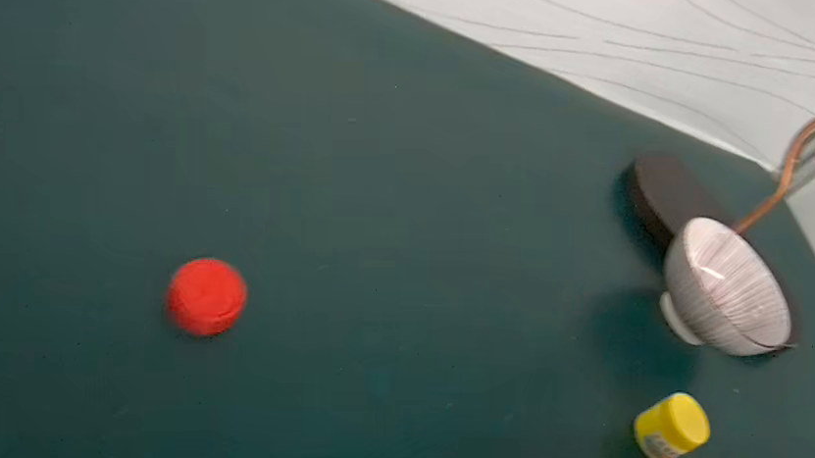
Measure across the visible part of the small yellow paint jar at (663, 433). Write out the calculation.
Actual size ≈ 4.5 cm
Edges: (641, 446), (702, 410)
Apparent size = √((702 - 641)² + (446 - 410)²) = 71 px
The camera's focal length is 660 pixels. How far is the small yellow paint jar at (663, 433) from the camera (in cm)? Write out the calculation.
Depth = focal length × actual size / apparent size = 660 × 4.5 / 71 = 41.8 cm
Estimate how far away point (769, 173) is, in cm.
85.7
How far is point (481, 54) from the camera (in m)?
0.604
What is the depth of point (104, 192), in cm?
32.1
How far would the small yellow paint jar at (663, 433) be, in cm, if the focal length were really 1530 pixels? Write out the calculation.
Depth = focal length × actual size / apparent size = 1530 × 4.5 / 71 = 97.0 cm
